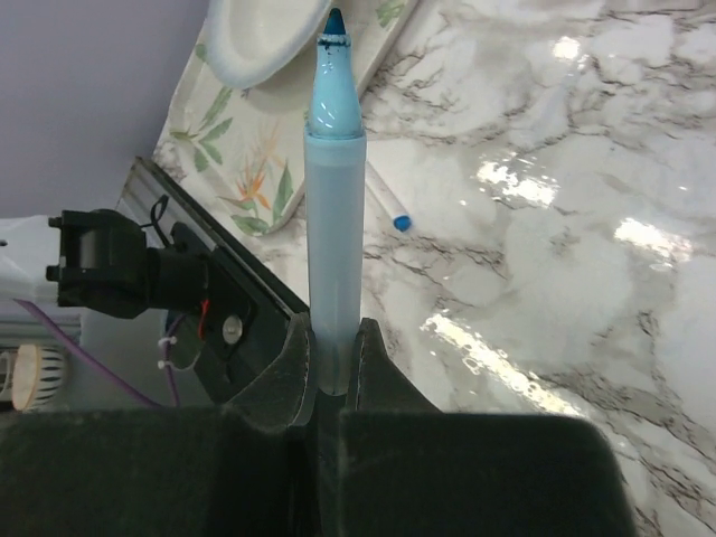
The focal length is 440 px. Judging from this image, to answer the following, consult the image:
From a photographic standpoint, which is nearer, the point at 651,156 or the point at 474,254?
the point at 651,156

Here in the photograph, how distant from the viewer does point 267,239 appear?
431 mm

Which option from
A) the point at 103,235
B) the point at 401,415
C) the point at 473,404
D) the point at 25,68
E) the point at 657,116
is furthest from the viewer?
the point at 25,68

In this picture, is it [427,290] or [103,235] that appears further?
[103,235]

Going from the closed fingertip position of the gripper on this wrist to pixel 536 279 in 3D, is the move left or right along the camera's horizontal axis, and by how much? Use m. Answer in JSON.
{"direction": "right", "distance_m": 0.111}

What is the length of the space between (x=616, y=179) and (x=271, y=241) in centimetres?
29.5

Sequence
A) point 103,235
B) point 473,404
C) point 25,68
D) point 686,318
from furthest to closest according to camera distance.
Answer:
point 25,68, point 103,235, point 473,404, point 686,318

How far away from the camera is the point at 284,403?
0.078 m

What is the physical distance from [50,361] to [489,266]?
0.695 metres

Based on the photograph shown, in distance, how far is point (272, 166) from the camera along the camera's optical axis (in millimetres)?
435

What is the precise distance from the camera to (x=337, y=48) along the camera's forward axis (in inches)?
3.49

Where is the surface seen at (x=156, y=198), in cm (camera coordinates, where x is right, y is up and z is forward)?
(-27.9, 9.9, 59.5)

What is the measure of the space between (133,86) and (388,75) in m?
0.426

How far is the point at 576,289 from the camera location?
248 mm

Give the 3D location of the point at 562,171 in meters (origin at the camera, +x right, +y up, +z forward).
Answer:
(0.121, 0.060, 0.262)

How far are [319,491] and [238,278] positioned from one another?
0.388 metres

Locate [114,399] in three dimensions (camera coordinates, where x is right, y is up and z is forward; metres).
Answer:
(-0.334, -0.175, 0.590)

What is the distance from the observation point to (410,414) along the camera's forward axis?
34 mm

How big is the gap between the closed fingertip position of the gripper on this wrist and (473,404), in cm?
16.2

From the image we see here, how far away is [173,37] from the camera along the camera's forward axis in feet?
1.973

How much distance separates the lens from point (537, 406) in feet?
0.827

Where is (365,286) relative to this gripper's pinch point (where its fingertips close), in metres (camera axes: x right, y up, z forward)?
(0.009, 0.007, 0.196)

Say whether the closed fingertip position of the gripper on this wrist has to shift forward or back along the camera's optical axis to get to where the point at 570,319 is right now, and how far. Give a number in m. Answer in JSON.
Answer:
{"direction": "forward", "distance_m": 0.099}

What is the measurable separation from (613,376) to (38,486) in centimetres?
25.7

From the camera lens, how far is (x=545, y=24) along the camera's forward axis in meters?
0.282

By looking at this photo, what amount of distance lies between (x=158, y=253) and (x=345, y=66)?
0.396 m

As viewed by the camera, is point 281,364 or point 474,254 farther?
point 474,254
